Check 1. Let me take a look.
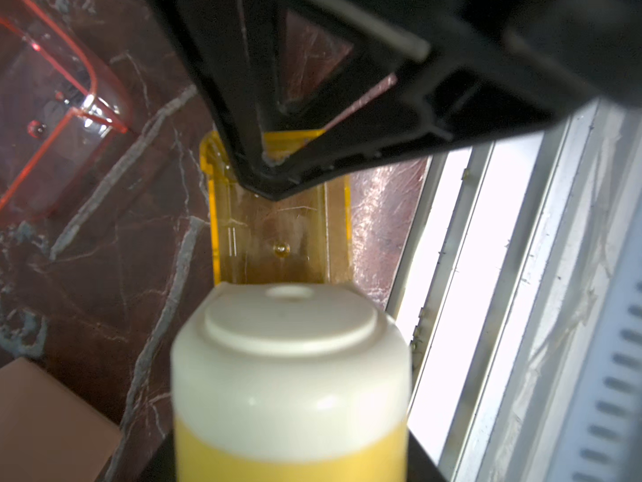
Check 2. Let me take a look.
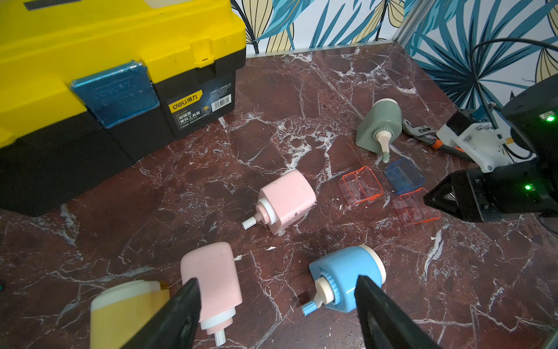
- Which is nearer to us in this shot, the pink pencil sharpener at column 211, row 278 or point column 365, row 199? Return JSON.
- {"estimate": "pink pencil sharpener at column 211, row 278"}
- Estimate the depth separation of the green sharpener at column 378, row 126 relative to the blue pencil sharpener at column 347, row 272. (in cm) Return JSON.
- {"estimate_cm": 14.0}
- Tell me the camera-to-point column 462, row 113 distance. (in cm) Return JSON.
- {"estimate_cm": 28.1}
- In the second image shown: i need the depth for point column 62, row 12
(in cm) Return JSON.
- {"estimate_cm": 18.5}
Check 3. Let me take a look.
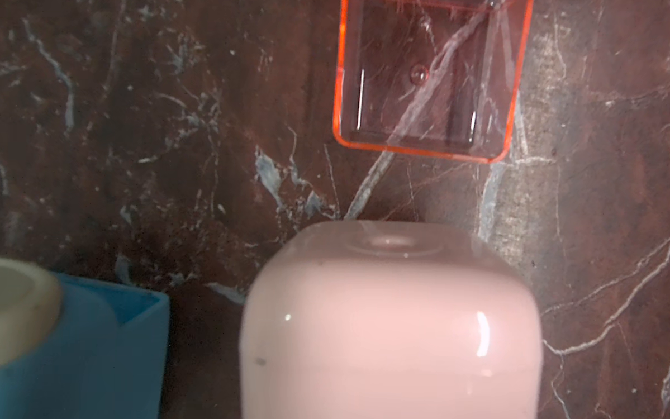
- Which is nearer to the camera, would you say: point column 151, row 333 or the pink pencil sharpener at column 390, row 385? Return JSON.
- {"estimate": "pink pencil sharpener at column 390, row 385"}
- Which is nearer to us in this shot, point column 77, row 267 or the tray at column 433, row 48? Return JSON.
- {"estimate": "tray at column 433, row 48"}
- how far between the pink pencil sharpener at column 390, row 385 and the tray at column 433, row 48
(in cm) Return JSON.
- {"estimate_cm": 10.8}
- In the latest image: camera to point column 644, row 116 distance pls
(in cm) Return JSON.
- {"estimate_cm": 12.2}
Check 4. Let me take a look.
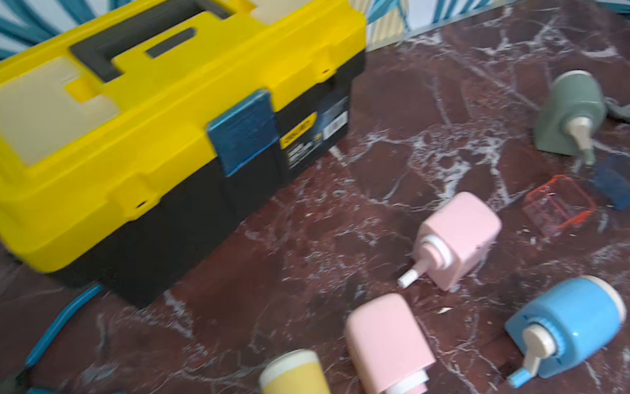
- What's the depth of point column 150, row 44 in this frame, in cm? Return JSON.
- {"estimate_cm": 32.9}
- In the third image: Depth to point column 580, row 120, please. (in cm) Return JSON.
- {"estimate_cm": 12.5}
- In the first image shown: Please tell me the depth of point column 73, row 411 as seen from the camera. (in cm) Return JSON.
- {"estimate_cm": 10.5}
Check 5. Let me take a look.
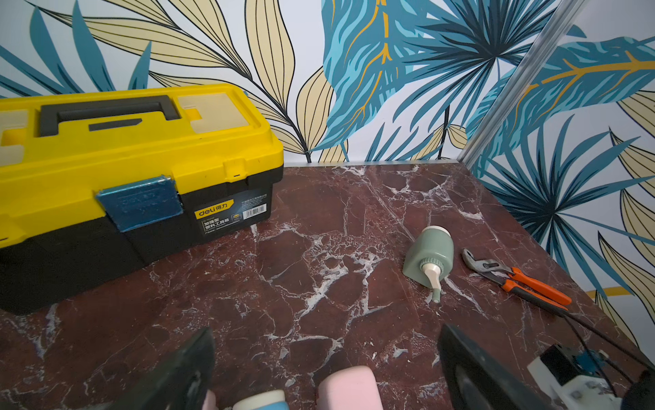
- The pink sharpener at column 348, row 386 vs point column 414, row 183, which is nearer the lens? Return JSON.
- {"estimate": "pink sharpener at column 348, row 386"}
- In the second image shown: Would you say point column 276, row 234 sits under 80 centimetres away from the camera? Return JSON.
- {"estimate": true}
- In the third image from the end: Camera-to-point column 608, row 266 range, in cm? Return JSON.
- {"estimate_cm": 12.9}
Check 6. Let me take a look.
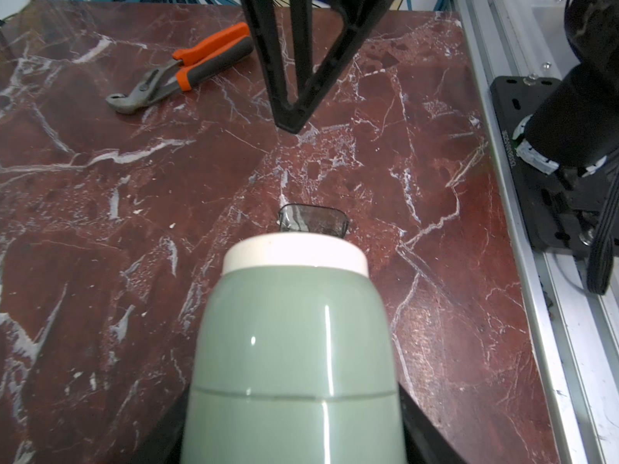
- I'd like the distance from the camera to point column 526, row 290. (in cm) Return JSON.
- {"estimate_cm": 21.5}
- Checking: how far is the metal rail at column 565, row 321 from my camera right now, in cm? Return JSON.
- {"estimate_cm": 20.5}
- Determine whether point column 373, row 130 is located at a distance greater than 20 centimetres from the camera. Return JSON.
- {"estimate": true}
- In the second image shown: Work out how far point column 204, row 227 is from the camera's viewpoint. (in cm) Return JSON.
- {"estimate_cm": 29.6}
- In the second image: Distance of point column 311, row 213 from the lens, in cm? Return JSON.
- {"estimate_cm": 33.8}
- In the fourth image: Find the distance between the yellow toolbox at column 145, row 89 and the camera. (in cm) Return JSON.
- {"estimate_cm": 29.6}
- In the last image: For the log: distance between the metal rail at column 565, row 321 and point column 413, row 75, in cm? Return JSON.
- {"estimate_cm": 27.9}
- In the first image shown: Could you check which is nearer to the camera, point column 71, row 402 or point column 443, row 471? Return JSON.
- {"estimate": "point column 71, row 402"}
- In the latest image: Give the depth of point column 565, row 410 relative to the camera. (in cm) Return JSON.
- {"estimate_cm": 18.1}
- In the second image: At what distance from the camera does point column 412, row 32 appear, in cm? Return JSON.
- {"estimate_cm": 66.4}
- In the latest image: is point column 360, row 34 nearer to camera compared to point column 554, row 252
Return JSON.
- {"estimate": true}
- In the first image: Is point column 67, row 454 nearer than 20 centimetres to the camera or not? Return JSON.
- {"estimate": true}
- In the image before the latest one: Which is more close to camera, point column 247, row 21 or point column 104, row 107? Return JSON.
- {"estimate": "point column 104, row 107"}
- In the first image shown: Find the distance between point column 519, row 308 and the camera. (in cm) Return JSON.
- {"estimate_cm": 14.7}
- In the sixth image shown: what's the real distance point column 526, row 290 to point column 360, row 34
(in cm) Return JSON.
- {"estimate_cm": 21.9}
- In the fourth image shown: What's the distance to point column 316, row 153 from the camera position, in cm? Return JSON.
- {"estimate_cm": 46.3}
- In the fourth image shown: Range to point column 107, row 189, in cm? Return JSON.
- {"estimate_cm": 27.0}
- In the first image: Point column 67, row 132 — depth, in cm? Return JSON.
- {"estimate_cm": 10.7}
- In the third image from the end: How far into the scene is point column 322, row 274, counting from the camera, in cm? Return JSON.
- {"estimate_cm": 39.1}
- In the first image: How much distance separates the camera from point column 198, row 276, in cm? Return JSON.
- {"estimate_cm": 12.2}
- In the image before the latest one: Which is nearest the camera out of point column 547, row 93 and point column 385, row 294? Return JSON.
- {"estimate": "point column 385, row 294"}
